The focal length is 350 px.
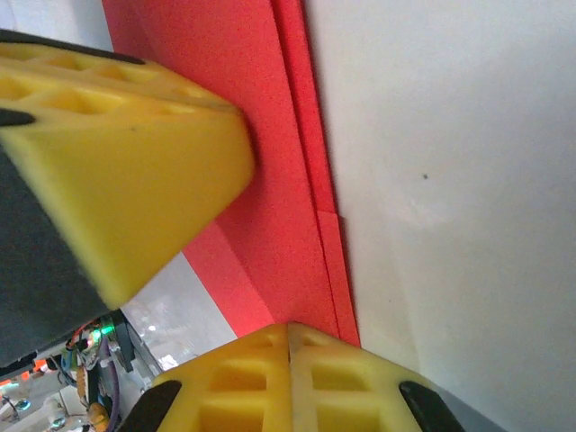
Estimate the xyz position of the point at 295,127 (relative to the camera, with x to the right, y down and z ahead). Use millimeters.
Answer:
(2, -16, 66)

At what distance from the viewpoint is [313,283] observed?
0.079 metres

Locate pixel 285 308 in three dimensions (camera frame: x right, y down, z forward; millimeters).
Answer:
(0, 24, 92)

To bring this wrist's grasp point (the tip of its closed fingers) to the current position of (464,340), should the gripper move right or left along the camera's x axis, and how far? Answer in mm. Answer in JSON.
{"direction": "right", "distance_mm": 27}

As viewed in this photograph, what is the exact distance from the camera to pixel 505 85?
0.041m

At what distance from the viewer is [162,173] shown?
0.062 meters

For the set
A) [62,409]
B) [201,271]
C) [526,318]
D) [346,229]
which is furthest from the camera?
[62,409]

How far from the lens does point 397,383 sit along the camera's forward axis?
0.207ft

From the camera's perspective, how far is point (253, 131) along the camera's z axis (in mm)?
76

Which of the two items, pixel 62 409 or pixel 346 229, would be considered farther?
pixel 62 409

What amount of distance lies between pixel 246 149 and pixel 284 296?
39 millimetres

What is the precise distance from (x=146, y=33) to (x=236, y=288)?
0.257 ft

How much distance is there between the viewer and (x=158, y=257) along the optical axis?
0.220ft

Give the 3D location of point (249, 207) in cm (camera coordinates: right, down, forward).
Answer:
(-0.9, -0.2, 8.7)

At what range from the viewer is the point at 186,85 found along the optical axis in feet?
0.259

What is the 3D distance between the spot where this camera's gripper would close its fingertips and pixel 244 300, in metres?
0.023

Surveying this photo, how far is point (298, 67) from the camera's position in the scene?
0.201ft

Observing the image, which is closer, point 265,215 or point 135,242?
point 135,242

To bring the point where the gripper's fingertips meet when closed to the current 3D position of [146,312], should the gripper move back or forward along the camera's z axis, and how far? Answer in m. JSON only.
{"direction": "forward", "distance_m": 0.136}

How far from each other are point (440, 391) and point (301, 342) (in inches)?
1.16

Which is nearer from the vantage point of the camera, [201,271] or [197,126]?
[197,126]

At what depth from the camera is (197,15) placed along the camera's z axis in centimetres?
7.7

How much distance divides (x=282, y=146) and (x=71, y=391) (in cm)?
142.8

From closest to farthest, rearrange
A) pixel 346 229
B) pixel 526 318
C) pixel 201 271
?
pixel 526 318 → pixel 346 229 → pixel 201 271

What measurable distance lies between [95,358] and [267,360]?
0.363 meters

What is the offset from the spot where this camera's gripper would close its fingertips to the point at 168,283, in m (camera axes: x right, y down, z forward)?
(-0.059, -0.001, 0.078)
